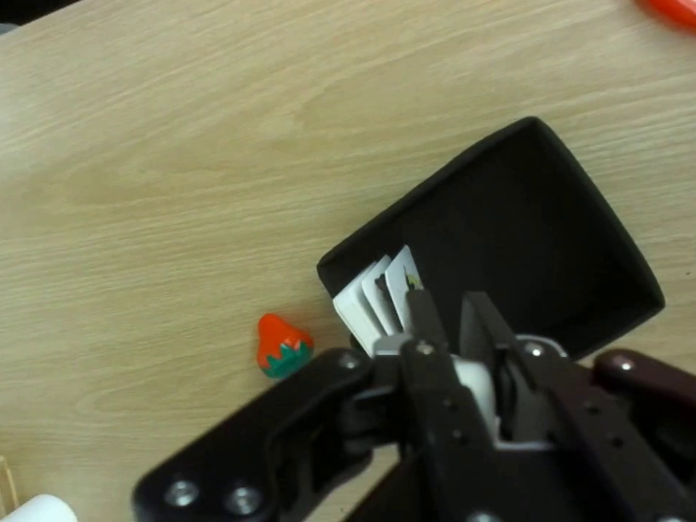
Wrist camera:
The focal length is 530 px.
<question>distance from camera to the surface at x=32, y=120? Use mm.</question>
<answer>About 463 mm.</answer>
<question>need distance the surface at x=349, y=178 to the surface at x=400, y=66
Use mm.</question>
<answer>I'd say 86 mm.</answer>
<question>From where this photo was taken, how far away is the surface at x=400, y=66? Use mm.</question>
<answer>It's about 369 mm away.</answer>
